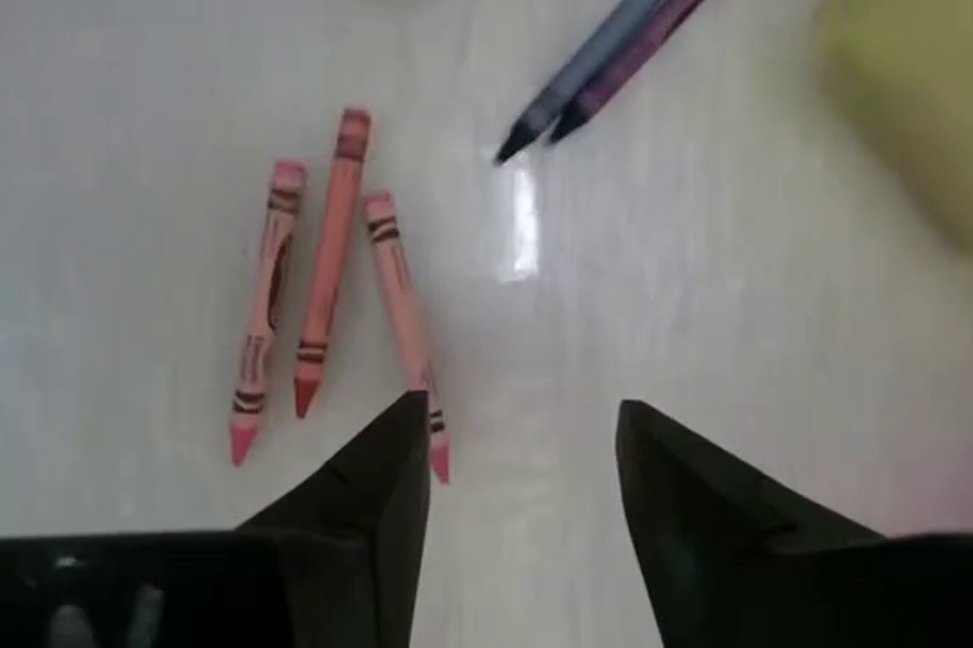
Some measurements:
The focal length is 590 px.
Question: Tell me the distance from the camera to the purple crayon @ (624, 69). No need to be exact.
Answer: 22 cm

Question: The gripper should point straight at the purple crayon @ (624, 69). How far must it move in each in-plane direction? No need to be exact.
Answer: right 5 cm / up 7 cm

